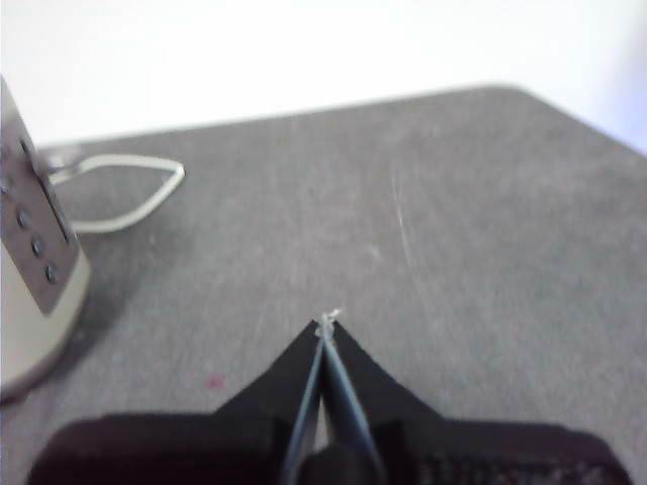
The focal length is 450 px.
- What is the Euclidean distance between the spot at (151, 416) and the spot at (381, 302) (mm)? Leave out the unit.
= 293
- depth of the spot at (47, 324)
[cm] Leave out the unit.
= 29.1
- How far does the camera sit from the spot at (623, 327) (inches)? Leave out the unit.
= 11.9
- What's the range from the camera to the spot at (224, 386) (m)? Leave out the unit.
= 0.290
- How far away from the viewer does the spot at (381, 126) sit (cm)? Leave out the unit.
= 65.8
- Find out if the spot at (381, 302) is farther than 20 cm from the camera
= Yes.
